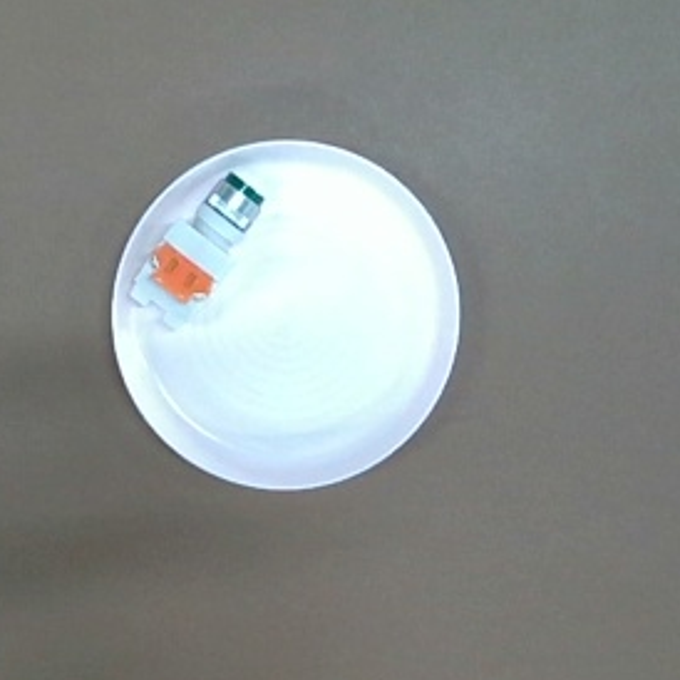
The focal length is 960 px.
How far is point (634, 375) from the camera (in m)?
0.526
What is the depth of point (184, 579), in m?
0.560
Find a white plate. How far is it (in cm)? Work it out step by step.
Position in the image: (311, 366)
Endpoints: (285, 140), (285, 487)
Size in the image = 487 - 140 = 347 px
True size: about 18.5 cm
Depth = focal length * true size / size in the image = 960 * 18.5 / 347 = 51.2 cm
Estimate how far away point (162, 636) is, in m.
0.568
